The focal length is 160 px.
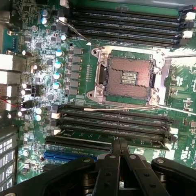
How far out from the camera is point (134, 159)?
106 mm

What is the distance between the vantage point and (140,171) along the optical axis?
88mm

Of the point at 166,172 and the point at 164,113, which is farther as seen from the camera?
the point at 164,113

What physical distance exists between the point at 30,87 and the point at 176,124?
0.193 meters

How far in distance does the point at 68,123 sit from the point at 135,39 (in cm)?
13.8

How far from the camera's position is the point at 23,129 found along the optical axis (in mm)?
229

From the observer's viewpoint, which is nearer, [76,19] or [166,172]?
[166,172]

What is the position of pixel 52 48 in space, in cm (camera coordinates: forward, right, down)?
(21.4, -5.9, -6.6)

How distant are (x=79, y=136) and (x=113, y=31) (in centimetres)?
13.6

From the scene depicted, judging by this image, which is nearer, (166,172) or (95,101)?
(166,172)

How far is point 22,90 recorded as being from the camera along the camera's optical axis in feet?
0.721

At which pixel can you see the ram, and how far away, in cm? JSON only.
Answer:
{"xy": [110, 136], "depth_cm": 21.1}

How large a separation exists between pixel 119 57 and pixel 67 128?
0.374 ft

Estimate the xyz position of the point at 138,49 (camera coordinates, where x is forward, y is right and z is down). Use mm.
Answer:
(203, 51, -62)

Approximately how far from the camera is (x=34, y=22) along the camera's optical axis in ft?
0.703

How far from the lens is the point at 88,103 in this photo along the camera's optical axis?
21.5cm

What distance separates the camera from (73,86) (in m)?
0.214

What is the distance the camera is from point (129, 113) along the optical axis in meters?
0.208

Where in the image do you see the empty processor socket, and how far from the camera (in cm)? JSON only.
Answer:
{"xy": [125, 77], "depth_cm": 20.6}
